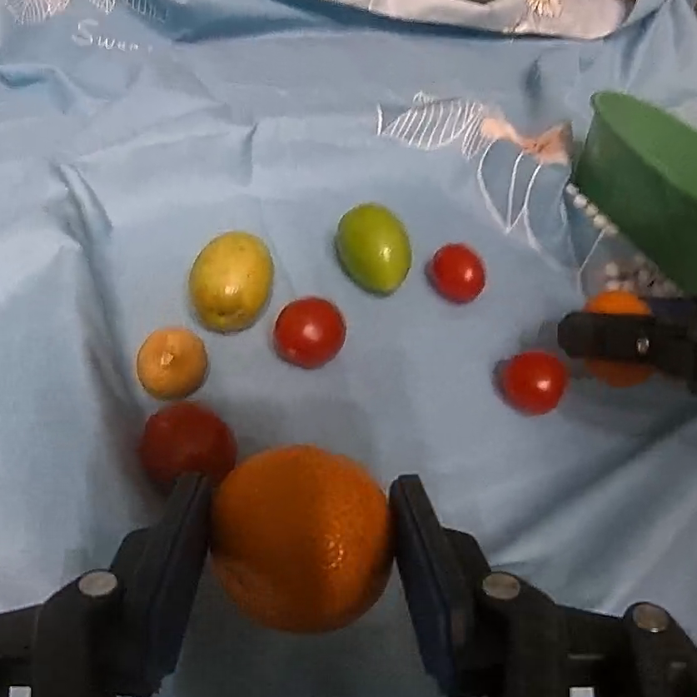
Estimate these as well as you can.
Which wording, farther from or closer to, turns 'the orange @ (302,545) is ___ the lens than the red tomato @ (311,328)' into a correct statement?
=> closer to
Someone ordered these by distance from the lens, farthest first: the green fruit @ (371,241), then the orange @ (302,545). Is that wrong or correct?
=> correct
